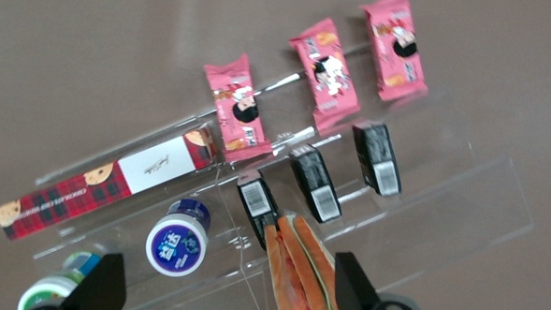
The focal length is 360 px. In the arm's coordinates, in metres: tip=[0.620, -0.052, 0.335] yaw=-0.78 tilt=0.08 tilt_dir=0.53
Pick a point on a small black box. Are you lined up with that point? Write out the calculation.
Small black box: at (370, 136)
Spot straight below the gripper: (243, 173)
Error right in the image ≈ 0.127 m
Error up in the image ≈ 0.037 m
Image right, in the arm's axes = (cos(yaw), sin(yaw)) = (cos(-0.78), sin(-0.78)) = (0.711, -0.703)
Image up, in the arm's axes = (-sin(yaw), cos(yaw)) = (0.703, 0.711)
Move = error right × image right + error up × image up = 0.127 × (0.711, -0.703) + 0.037 × (0.703, 0.711) = (0.116, -0.063) m
Target = tip + move = (0.620, -0.052) + (0.116, -0.063) = (0.736, -0.115) m
Distance to move = √(0.116² + (-0.063)²) = 0.132 m
Lined up (within 0.02 m)? 0.132 ≥ 0.02, so no
